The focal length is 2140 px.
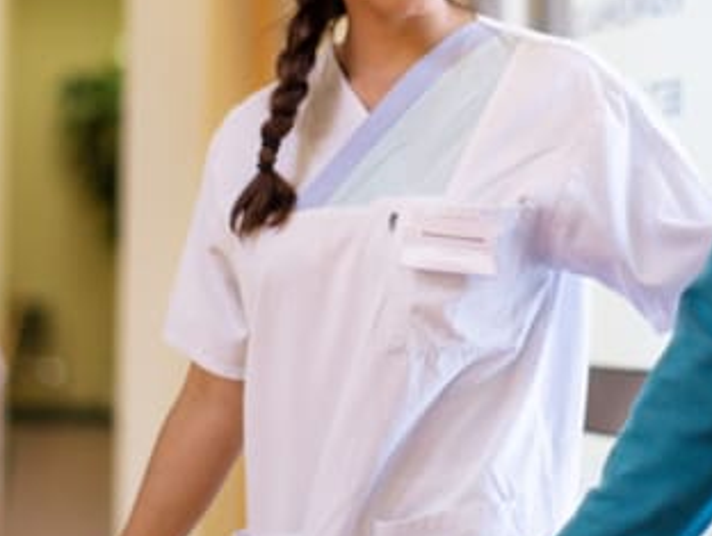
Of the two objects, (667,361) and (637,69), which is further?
(637,69)

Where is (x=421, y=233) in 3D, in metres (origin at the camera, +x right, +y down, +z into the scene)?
(0.06, -0.03, 1.97)

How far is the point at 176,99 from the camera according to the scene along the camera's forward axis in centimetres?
501

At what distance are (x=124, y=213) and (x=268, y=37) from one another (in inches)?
40.6

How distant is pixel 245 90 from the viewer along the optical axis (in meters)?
4.87

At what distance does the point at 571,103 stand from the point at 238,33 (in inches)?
113

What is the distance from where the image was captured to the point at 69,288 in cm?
1441

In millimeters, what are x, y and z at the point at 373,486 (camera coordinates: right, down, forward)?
(16, 201, 1993)

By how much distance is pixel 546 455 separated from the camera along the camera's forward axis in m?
2.01

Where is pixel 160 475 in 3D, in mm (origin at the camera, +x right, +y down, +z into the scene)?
(-198, 211, 2226)

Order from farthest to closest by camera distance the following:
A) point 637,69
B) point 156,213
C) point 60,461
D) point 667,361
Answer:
point 60,461, point 156,213, point 637,69, point 667,361

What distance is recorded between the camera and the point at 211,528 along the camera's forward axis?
428 cm

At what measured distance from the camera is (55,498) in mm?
10461

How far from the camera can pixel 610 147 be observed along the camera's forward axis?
6.44 feet

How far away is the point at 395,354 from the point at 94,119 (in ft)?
40.8

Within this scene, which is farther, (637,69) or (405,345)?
(637,69)

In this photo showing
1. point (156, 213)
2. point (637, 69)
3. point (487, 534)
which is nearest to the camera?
point (487, 534)

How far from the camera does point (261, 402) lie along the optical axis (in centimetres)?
210

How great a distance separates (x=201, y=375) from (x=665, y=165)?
547 mm

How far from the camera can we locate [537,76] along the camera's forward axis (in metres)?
2.00

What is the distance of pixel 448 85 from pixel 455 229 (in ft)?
0.56

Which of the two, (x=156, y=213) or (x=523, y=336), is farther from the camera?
(x=156, y=213)

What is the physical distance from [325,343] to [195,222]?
293 millimetres
